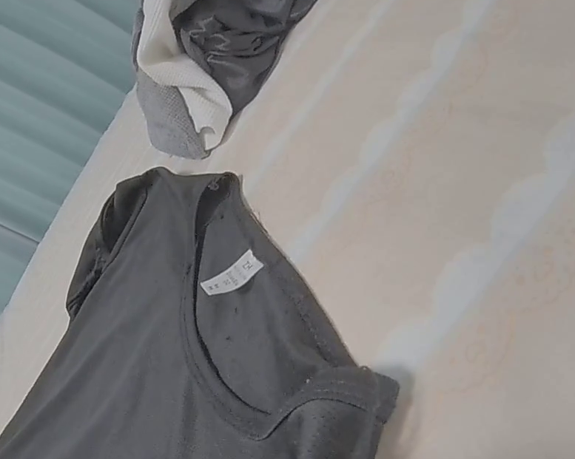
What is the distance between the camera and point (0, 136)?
1.279 meters

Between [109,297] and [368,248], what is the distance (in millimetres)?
252

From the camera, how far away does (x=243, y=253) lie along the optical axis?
20.9 centimetres

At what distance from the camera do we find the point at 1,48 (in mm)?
1173

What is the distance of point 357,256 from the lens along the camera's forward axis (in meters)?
0.158

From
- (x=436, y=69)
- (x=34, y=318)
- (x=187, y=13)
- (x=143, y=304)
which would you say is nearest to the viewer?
(x=436, y=69)

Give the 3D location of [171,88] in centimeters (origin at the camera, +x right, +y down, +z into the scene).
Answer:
(-9.4, -12.5, 32.0)

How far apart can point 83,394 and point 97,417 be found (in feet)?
0.154

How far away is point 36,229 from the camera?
1495 mm

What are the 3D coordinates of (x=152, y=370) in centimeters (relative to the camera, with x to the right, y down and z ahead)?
(-7.9, 8.5, 21.0)

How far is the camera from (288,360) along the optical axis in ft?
0.477

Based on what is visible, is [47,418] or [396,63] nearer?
[396,63]

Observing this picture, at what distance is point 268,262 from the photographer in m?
0.188

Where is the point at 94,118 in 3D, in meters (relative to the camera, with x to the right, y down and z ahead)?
(-0.766, -0.488, 1.445)

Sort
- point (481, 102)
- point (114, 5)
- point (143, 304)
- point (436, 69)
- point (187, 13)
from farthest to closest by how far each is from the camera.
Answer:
point (114, 5)
point (187, 13)
point (143, 304)
point (436, 69)
point (481, 102)

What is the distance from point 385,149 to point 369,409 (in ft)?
0.372

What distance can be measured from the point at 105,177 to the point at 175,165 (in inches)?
15.41

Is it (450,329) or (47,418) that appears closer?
(450,329)

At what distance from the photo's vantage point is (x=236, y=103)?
1.049ft

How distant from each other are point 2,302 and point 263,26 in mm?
1923

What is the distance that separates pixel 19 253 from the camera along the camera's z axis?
4.891ft

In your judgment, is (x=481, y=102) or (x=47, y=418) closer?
(x=481, y=102)

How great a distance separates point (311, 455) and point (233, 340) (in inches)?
3.43
